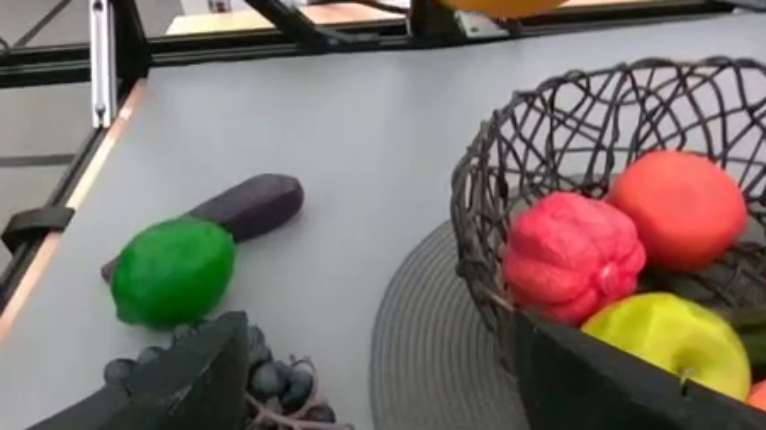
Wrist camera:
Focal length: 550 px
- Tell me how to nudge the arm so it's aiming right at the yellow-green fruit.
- right 13.8cm, down 7.1cm
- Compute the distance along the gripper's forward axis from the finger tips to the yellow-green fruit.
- 11.4cm
